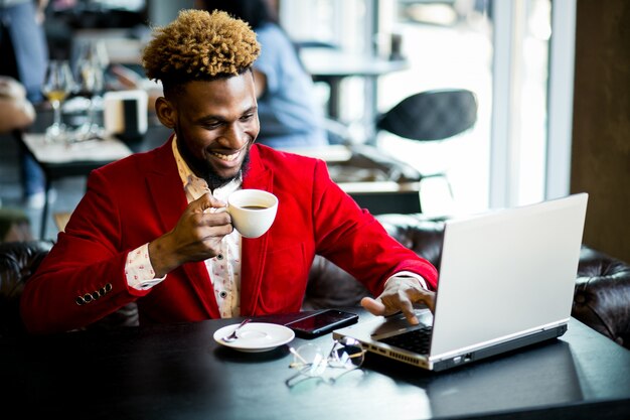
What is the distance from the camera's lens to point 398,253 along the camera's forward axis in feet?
7.20

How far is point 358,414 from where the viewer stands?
1.51 m

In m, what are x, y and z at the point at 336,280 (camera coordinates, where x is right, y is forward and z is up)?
(0.06, 2.82, -0.21)

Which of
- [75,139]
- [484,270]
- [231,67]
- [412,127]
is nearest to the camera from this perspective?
[484,270]

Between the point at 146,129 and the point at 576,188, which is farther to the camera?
the point at 146,129

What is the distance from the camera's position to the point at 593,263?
2707 millimetres

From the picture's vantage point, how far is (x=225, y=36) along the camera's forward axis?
6.72ft

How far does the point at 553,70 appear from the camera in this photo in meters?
3.91

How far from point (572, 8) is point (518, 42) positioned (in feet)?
2.43

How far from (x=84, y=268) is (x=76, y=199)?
4.73 metres

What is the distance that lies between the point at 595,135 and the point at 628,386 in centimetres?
176

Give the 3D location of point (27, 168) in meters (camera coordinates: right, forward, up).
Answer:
(-1.94, 6.42, 0.28)

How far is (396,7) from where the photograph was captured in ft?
26.5

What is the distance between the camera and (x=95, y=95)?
13.7 feet

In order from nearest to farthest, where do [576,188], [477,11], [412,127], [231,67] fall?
[231,67] < [576,188] < [412,127] < [477,11]

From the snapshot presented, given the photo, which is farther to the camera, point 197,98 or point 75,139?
point 75,139

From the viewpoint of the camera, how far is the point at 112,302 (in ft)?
6.30

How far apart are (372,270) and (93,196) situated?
658mm

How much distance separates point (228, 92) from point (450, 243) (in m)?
0.69

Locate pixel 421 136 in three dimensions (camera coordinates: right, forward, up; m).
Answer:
(0.56, 5.00, 0.39)

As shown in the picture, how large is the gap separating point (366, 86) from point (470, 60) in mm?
1585

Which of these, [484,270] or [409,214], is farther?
[409,214]

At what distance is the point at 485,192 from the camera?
597 centimetres
